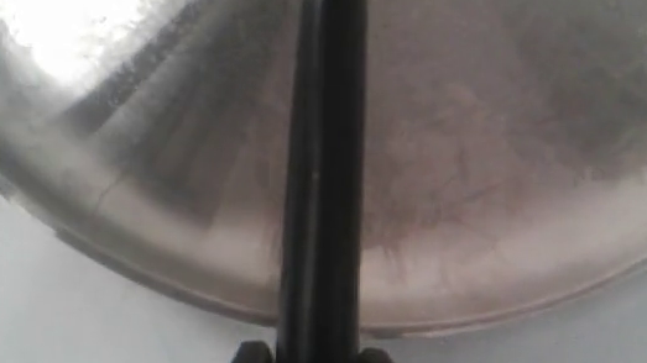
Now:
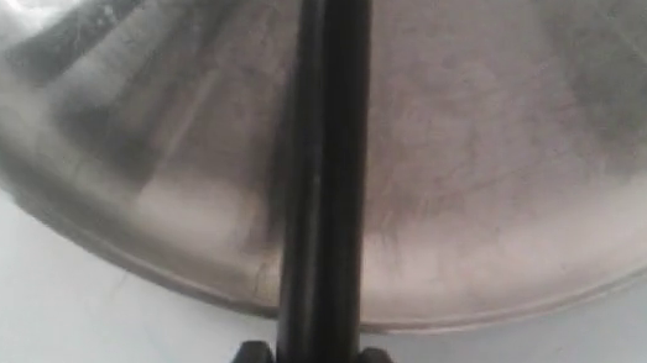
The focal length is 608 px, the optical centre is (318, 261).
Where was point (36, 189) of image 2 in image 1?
[67, 218]
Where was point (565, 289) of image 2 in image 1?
[563, 288]
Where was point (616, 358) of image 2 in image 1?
[624, 358]
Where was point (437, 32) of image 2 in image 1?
[420, 60]
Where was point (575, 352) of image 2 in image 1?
[582, 353]
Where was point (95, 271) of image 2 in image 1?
[120, 291]
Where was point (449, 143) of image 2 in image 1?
[440, 158]
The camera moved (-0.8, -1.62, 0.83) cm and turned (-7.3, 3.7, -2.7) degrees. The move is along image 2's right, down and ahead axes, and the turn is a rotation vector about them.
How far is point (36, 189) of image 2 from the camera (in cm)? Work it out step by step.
Match in image 1: (67, 218)
Lens distortion: small
Corrected for the turn = (67, 218) rotated by (7.3, -3.7, 2.7) degrees = (19, 123)
Disparity in y = 123 − 189 = -66 px
Pixels from centre = 123 − 261 = -138 px
Depth = (focal length × move down − pixels from centre × move ahead) / disparity = (608 × (-1.62) − (-138) × 0.83) / (-66) = (-984.96 − (-114.54)) / (-66) = -870.42 / (-66) = 13.2 cm
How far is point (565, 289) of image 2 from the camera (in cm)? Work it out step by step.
Match in image 1: (563, 288)
Lens distortion: small
Corrected for the turn = (563, 288) rotated by (7.3, -3.7, 2.7) degrees = (519, 221)
Disparity in y = 221 − 289 = -68 px
Pixels from centre = 221 − 261 = -40 px
Depth = (focal length × move down − pixels from centre × move ahead) / disparity = (608 × (-1.62) − (-40) × 0.83) / (-68) = (-984.96 − (-33.2)) / (-68) = -951.76 / (-68) = 14.0 cm
